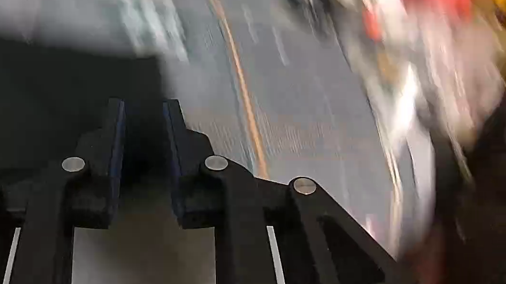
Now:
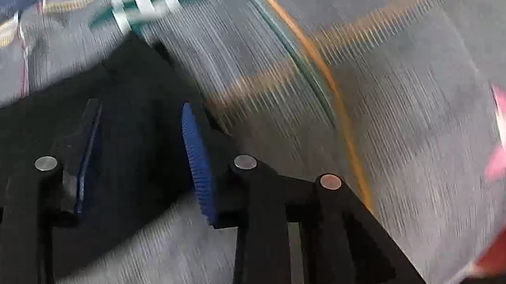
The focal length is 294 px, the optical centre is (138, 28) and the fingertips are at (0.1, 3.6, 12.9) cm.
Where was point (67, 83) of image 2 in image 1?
[71, 51]
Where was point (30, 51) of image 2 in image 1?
[39, 0]
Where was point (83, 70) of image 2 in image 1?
[89, 51]
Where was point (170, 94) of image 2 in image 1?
[156, 105]
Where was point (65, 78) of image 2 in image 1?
[71, 48]
